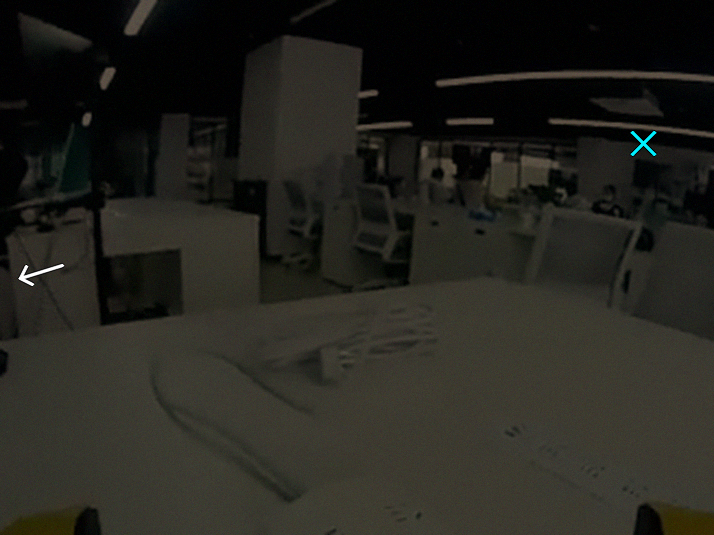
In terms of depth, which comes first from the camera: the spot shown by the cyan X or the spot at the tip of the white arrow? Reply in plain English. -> Between the spot shown by the cyan X and the spot at the tip of the white arrow, the one more in the foreground is the spot at the tip of the white arrow.
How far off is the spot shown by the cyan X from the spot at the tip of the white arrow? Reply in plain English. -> The distance separating the spot at the tip of the white arrow and the spot shown by the cyan X is roughly 5.32 m.
